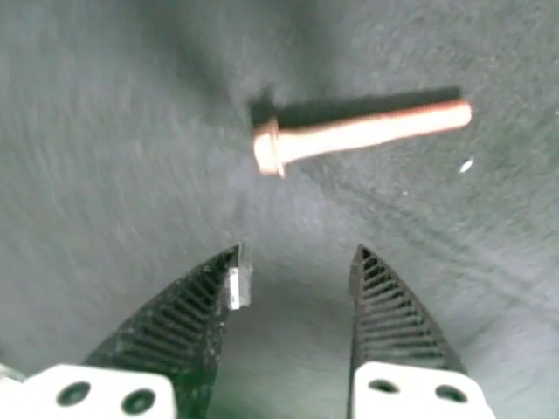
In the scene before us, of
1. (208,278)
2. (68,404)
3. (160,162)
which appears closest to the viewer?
(68,404)

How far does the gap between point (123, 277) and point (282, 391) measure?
10.3 centimetres

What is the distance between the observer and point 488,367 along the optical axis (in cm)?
18.7

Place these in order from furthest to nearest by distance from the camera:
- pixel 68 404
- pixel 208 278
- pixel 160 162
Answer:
pixel 160 162, pixel 208 278, pixel 68 404

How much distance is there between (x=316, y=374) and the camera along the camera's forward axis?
20.2 centimetres

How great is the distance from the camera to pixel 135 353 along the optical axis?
0.272ft

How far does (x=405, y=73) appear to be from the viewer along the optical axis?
13.1 centimetres

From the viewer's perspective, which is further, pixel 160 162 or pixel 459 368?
pixel 160 162

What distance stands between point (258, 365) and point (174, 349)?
0.130 metres

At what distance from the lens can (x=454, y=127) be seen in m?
0.136

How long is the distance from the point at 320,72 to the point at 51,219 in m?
0.131

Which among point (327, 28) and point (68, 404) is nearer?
point (68, 404)

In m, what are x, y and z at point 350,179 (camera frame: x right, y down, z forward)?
(0.030, -0.009, 0.150)

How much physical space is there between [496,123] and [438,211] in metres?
0.036

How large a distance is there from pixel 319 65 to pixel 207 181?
0.200ft

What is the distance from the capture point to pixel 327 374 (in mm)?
202

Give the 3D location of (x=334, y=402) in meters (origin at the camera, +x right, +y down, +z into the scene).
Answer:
(0.033, 0.106, 0.213)

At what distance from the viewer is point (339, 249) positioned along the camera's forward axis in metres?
0.163

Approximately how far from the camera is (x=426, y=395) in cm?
7.3

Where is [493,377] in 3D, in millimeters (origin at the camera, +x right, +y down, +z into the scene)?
(106, 83, 190)

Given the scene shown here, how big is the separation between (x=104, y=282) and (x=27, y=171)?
0.060 m

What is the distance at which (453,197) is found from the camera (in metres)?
0.148
